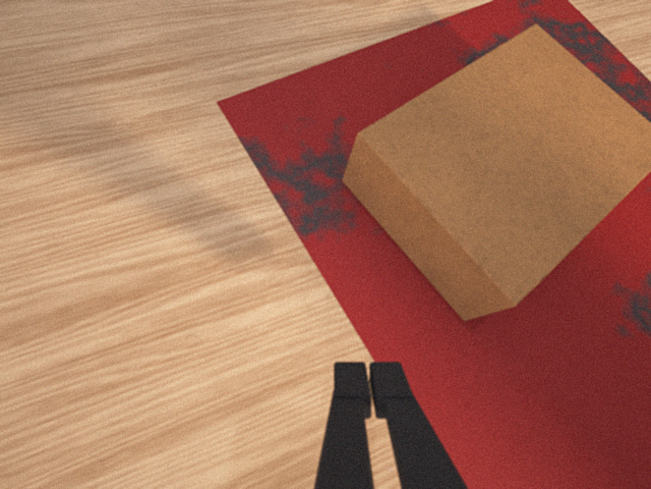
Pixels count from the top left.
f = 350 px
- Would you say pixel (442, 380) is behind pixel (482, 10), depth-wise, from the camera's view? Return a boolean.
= false
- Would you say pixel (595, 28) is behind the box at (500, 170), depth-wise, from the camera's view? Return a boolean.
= true
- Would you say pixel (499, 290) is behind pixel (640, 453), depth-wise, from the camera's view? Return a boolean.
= false
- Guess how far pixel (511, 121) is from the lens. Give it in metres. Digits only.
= 0.159
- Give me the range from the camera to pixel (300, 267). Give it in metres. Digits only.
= 0.165
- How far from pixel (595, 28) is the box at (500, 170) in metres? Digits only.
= 0.200
